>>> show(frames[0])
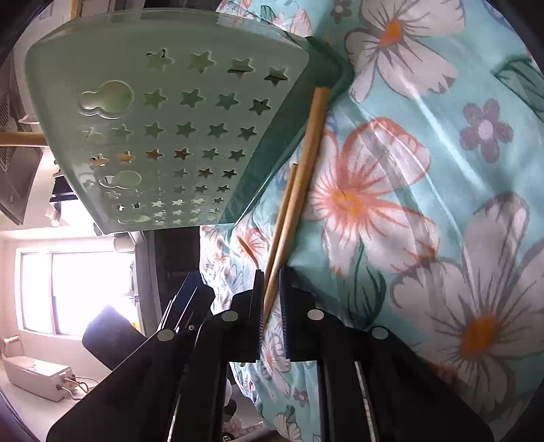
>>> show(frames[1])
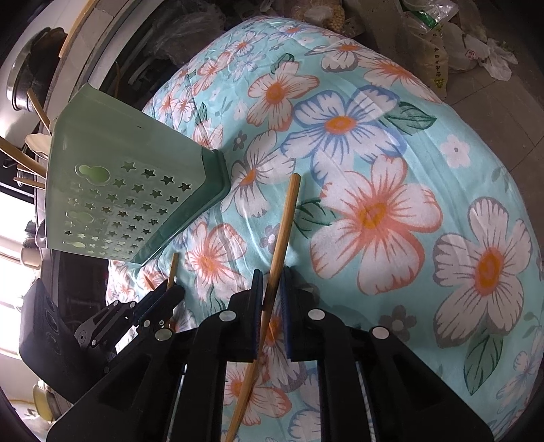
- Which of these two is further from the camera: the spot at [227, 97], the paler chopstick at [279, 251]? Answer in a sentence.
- That's the spot at [227, 97].
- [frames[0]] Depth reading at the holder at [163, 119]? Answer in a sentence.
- I'd estimate 7.7cm.
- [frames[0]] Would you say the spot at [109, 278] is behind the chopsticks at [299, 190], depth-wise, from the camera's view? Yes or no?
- Yes.
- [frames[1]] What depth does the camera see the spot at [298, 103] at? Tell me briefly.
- Estimated at 12.6cm.
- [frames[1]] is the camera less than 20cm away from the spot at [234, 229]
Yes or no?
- Yes.
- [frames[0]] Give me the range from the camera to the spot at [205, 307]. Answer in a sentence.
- Its depth is about 16.6cm.
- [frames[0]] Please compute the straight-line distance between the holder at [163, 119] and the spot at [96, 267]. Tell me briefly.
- Somewhere around 200.4cm.
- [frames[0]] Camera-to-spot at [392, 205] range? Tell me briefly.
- 6.3cm from the camera.
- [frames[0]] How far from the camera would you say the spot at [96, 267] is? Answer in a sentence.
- The spot at [96, 267] sits about 135.4cm away.
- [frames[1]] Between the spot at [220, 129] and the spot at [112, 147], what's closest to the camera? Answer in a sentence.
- The spot at [112, 147] is in front.
